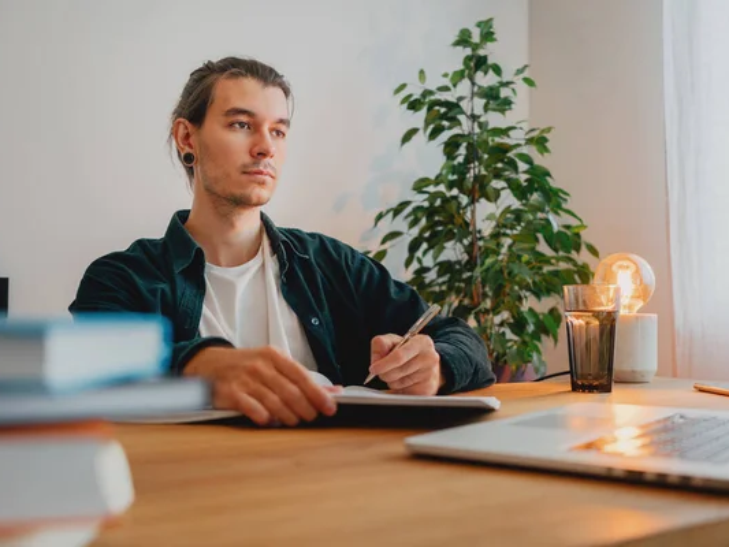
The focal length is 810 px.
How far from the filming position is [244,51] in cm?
287

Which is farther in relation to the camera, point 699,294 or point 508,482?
point 699,294

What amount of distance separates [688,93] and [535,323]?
991 millimetres

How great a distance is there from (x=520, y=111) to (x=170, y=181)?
5.49ft

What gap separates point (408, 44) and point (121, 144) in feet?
4.19

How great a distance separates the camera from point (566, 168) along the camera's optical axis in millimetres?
3427

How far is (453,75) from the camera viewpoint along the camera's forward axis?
2.85m

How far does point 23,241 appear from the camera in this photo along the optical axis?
244cm

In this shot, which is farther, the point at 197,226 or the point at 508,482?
the point at 197,226

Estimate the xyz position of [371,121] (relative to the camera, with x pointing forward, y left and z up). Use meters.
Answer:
(3.18, -0.03, 0.60)

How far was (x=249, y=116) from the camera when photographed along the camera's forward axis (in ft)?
6.01

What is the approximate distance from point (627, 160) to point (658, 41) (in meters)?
0.47

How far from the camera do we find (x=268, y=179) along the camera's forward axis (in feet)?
5.85

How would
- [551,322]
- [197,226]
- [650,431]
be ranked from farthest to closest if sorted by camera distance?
[551,322], [197,226], [650,431]

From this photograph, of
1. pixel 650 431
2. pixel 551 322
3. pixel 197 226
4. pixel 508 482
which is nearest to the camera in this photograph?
pixel 508 482

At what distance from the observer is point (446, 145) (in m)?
2.86

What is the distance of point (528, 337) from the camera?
2.81 m

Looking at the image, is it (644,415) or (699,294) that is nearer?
(644,415)

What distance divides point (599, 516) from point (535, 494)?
7 cm

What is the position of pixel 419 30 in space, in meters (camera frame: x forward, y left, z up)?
(3.32, -0.22, 1.00)

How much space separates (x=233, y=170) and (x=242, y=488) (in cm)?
130

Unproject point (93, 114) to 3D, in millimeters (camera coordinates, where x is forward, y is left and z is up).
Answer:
(2575, 862, 507)

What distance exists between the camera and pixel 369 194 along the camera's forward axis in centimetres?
316
